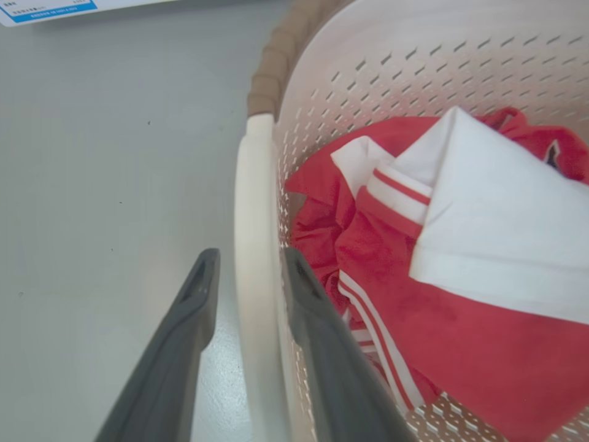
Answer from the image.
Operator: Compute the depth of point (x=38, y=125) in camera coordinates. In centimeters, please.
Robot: roughly 22.6 cm
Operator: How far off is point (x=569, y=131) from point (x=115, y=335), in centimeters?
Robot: roughly 34.4 cm
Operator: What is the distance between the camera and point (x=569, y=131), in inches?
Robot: roughly 7.4 in
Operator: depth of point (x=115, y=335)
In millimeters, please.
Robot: roughly 230 mm
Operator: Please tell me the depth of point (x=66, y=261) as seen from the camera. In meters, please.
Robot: roughly 0.227 m
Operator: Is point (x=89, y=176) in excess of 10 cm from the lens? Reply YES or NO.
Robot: YES
